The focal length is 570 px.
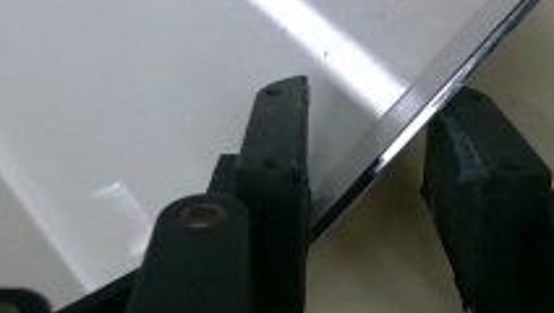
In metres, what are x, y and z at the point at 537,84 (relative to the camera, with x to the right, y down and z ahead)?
(0.054, -0.015, 0.113)

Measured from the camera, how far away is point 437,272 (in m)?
0.116

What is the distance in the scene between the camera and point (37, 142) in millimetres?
130

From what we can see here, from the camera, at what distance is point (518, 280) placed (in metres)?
0.072

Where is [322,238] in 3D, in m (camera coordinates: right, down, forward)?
(0.010, 0.017, 0.123)

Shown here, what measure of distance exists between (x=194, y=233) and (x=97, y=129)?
0.216 ft

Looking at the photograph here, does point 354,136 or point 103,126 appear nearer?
point 354,136

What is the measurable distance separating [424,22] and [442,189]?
0.029 meters

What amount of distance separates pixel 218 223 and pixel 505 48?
0.262ft

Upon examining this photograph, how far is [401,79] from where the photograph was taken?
0.307 feet

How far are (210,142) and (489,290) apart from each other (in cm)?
5.8

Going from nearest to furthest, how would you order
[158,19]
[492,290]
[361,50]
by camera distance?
1. [492,290]
2. [361,50]
3. [158,19]

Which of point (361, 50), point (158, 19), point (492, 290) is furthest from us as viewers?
point (158, 19)

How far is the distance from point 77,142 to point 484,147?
0.286 feet

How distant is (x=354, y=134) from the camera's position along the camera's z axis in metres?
0.097

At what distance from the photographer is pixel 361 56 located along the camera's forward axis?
0.315ft

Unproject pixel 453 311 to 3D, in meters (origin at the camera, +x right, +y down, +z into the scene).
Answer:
(0.035, 0.031, 0.115)

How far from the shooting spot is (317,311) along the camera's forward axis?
122 millimetres

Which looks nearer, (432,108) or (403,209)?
(432,108)

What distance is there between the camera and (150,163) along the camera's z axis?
0.118 metres

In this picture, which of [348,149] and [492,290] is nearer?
[492,290]

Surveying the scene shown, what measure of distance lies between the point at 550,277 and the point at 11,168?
11.3cm

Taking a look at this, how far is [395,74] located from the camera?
0.094m
